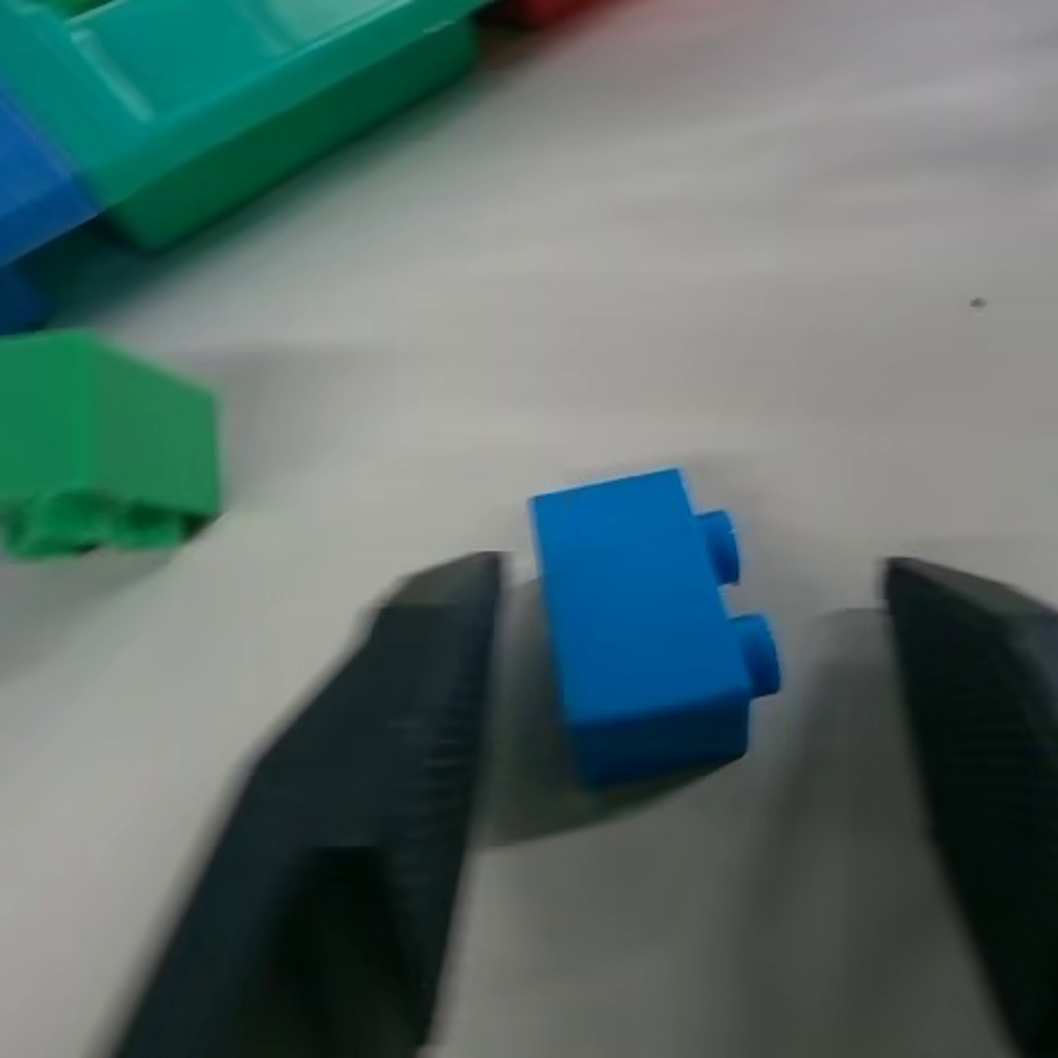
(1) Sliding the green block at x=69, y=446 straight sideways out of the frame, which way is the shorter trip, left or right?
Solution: left
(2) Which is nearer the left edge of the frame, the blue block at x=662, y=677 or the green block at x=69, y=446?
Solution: the green block
